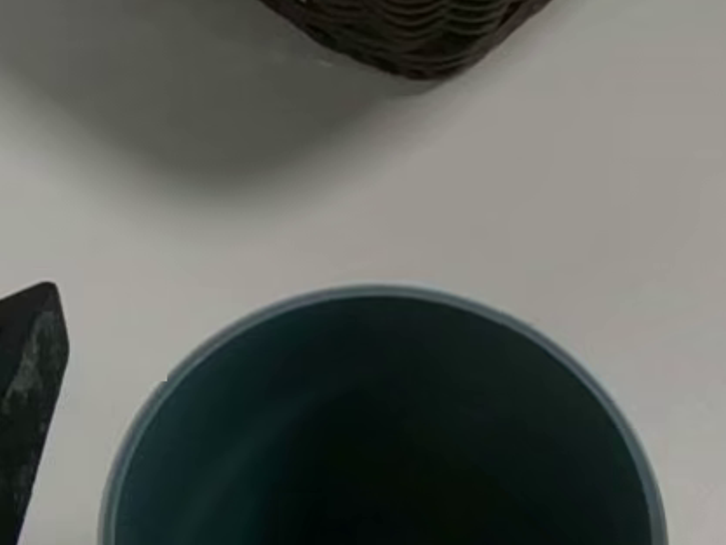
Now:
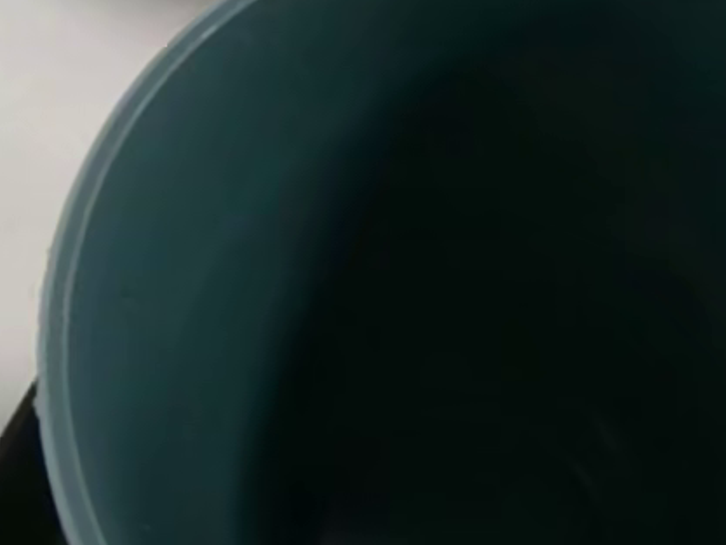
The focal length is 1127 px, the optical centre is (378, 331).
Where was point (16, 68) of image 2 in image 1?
[61, 268]
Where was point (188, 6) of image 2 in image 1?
[195, 212]
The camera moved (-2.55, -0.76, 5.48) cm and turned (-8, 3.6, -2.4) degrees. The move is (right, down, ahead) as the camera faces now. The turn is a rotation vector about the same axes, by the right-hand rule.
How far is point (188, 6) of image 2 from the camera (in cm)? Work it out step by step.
In image 1: (195, 212)
Lens distortion: small
Corrected for the turn = (195, 212) rotated by (8, -3.6, 2.4) degrees = (124, 37)
Disparity in x = 124 - 188 = -64 px
Pixels from centre = 124 - 378 = -254 px
Depth = (focal length * move right - pixels from centre * move ahead) / disparity = (1127 * (-2.55) - (-254) * 5.48) / (-64) = (-2873.85 - (-1391.92)) / (-64) = -1481.93 / (-64) = 23.2 cm
